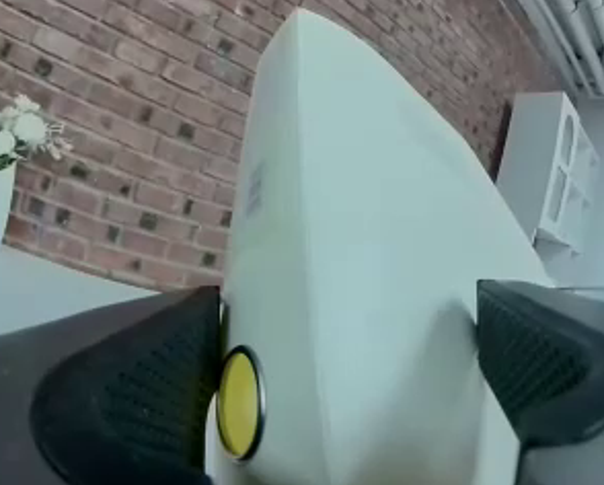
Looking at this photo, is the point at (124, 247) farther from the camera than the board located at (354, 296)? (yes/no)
yes
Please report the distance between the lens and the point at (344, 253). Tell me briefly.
Somewhere near 8.4 cm.
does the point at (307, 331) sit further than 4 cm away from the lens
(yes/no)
yes
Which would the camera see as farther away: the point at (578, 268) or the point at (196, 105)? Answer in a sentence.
The point at (578, 268) is further away.
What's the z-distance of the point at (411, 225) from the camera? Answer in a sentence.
The camera is 10.1 cm from the point at (411, 225).
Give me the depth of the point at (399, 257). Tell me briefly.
Approximately 9.5 cm.
